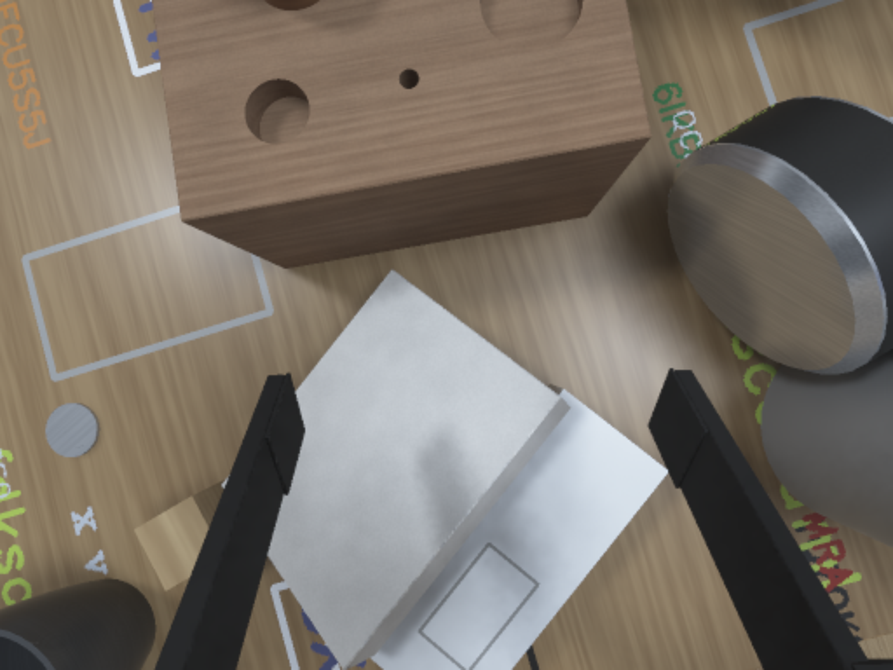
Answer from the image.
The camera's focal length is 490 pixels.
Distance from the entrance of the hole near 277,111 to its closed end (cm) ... 1.0
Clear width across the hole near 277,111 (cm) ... 1.9
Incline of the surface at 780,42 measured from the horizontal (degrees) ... 0
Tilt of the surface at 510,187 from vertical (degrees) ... 0
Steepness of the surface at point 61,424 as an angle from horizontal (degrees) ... 0
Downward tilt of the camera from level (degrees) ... 86
